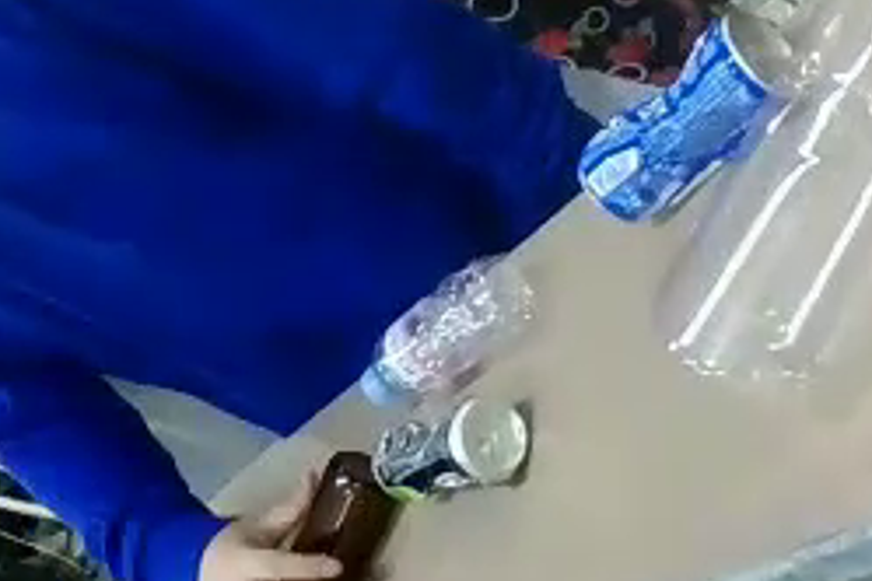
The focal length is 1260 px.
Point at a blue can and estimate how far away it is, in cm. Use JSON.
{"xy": [684, 127], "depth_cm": 59.3}
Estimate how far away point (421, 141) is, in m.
0.946
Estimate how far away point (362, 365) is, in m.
1.035
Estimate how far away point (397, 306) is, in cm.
99.8
